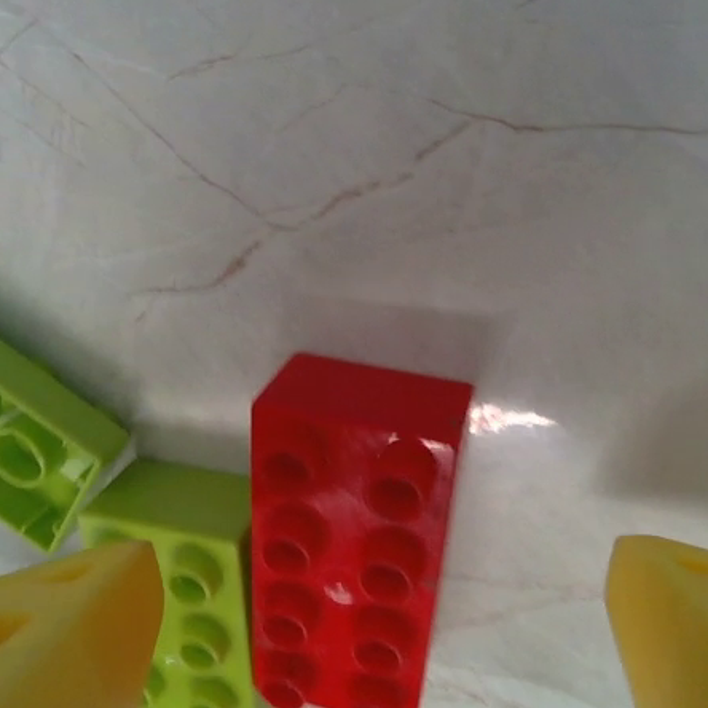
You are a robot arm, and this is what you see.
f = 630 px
Operator: Cutting the photo along a vertical line between the green brick at x=196, y=589 and the red brick at x=356, y=530, which half, left or right, would the green brick at x=196, y=589 end up in?
Robot: Left.
Operator: Which of the green brick at x=196, y=589 or the red brick at x=356, y=530 would come nearer the other if slid leftward in the camera's view?
Robot: The red brick.
